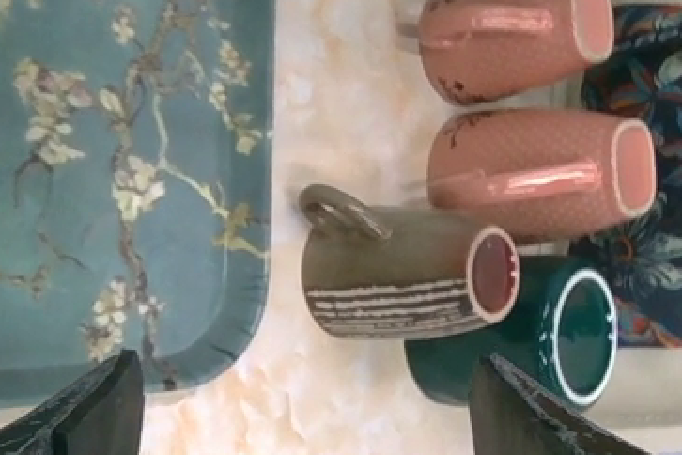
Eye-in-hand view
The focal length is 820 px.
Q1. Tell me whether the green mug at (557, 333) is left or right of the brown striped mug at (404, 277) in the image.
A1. right

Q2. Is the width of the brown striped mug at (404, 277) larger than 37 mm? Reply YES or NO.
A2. YES

